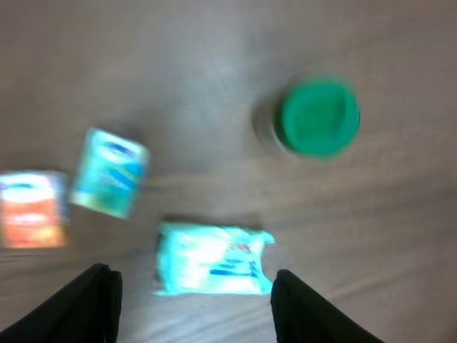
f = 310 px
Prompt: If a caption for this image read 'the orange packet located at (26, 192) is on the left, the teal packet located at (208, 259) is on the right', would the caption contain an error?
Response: no

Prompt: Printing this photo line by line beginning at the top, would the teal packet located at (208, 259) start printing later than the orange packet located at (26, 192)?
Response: yes

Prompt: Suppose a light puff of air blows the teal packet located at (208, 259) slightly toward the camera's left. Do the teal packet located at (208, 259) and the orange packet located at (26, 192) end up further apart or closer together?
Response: closer together

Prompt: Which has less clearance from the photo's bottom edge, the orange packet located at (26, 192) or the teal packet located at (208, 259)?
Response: the teal packet

